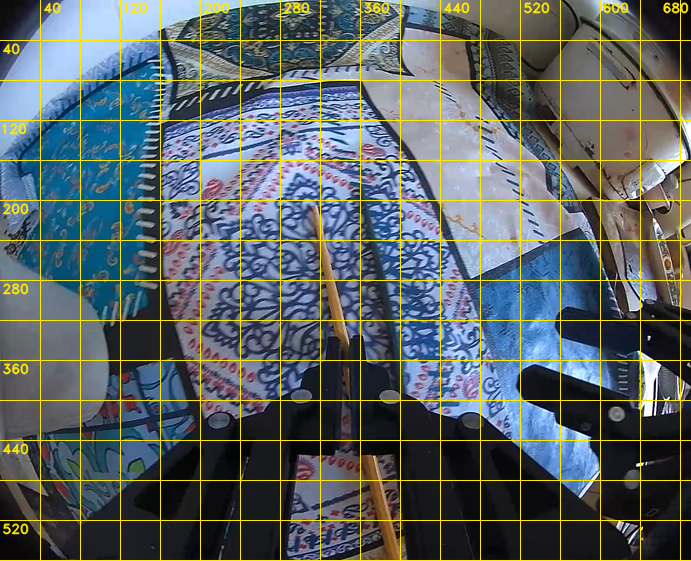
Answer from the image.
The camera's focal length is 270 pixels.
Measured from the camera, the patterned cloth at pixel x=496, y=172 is 192 millimeters away.
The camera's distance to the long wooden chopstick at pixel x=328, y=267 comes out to 140 millimeters.
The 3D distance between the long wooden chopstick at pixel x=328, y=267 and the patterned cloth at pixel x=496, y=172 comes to 173 millimeters.
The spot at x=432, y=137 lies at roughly 185 millimeters from the camera.
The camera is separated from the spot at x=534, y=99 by 216 millimeters.
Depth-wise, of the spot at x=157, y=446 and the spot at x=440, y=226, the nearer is the spot at x=157, y=446.
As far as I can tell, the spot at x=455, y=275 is 155 millimeters from the camera.
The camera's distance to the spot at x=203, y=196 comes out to 140 millimeters.
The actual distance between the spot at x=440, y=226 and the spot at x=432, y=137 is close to 84 millimeters.
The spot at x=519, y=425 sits 135 millimeters from the camera.
